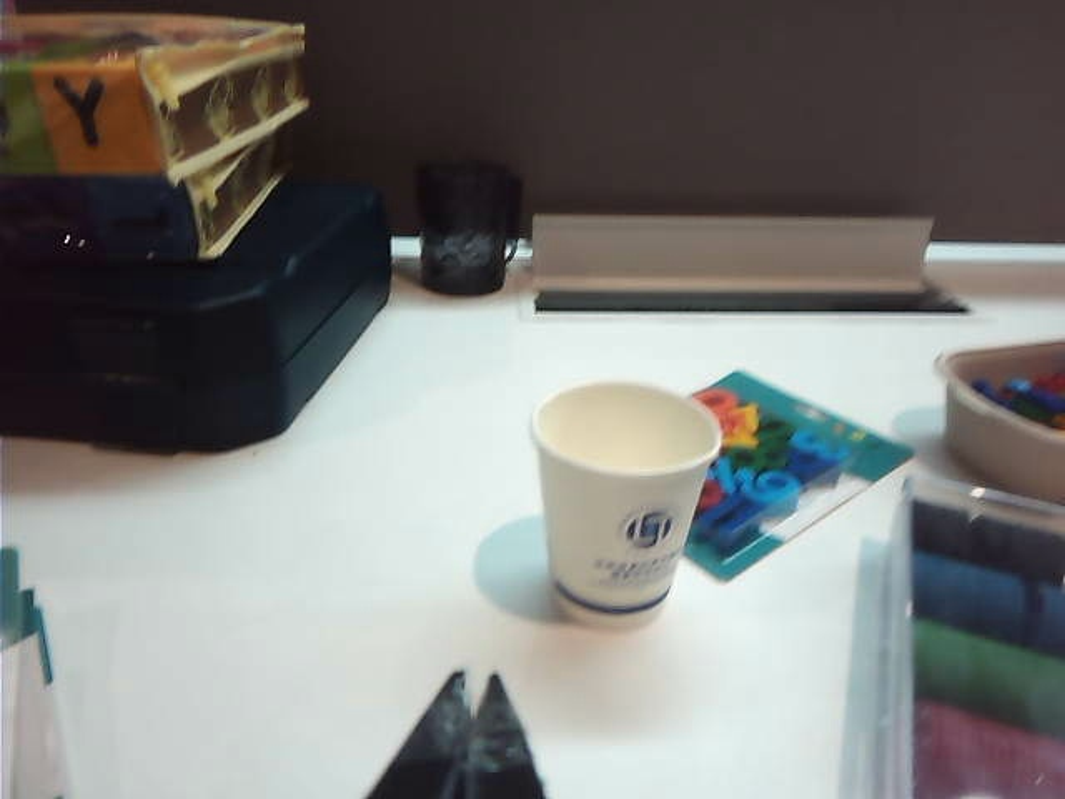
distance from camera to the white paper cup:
276 mm.
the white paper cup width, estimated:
60 mm.
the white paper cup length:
98 mm.
